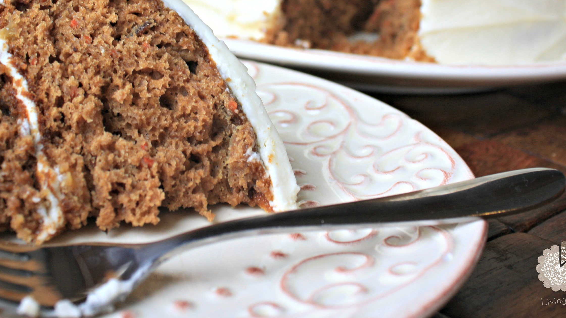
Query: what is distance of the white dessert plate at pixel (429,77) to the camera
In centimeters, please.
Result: It's roughly 41.4 cm from the lens.
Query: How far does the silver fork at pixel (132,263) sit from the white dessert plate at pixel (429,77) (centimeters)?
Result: 18.1 cm or so.
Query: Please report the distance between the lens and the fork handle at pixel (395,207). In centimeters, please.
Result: Maybe 28.2 cm.
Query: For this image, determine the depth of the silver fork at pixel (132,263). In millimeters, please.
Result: Approximately 268 mm.
